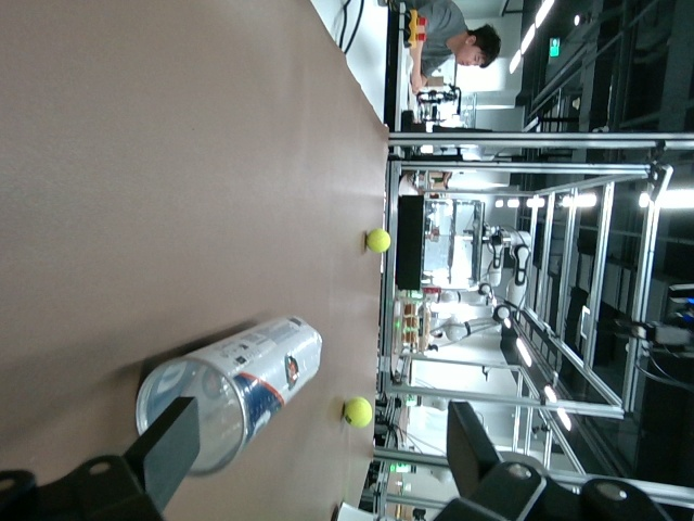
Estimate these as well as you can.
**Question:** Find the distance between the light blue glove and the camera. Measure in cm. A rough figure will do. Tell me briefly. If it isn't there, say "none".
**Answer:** none

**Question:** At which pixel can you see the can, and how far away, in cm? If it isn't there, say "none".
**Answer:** (233, 385), 26 centimeters

